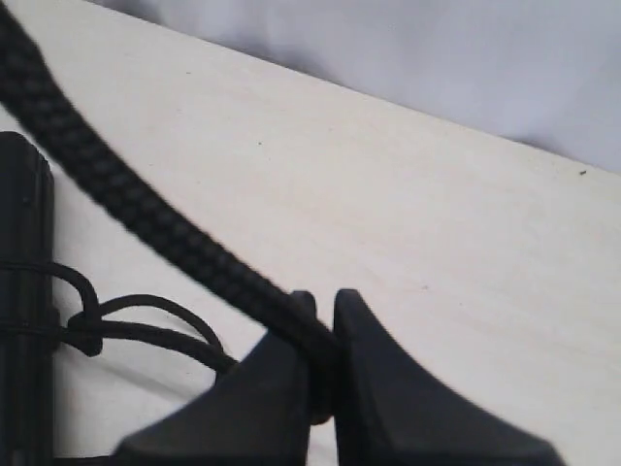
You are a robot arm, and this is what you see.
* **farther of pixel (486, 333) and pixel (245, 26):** Pixel (245, 26)
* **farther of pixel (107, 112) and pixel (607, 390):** Pixel (107, 112)
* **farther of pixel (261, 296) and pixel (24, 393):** Pixel (24, 393)
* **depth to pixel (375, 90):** 443 mm
